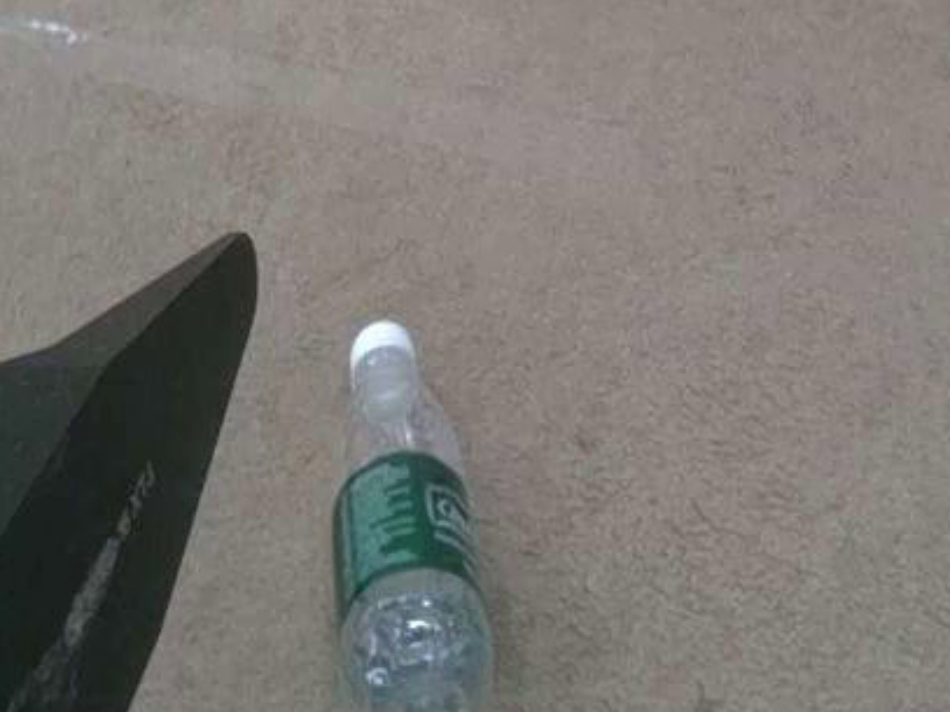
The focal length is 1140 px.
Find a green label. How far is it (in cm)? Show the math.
Location: (400, 512)
Edge pixels: (335, 540), (470, 518)
Size in pixels = sqrt((470 - 335)^2 + (540 - 518)^2) = 137 px
Actual size: about 5.6 cm
Distance from the camera = focal length * actual size / size in pixels = 1140 * 5.6 / 137 = 46.6 cm
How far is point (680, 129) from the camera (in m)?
0.760
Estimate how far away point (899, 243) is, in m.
0.708
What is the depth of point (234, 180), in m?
0.689
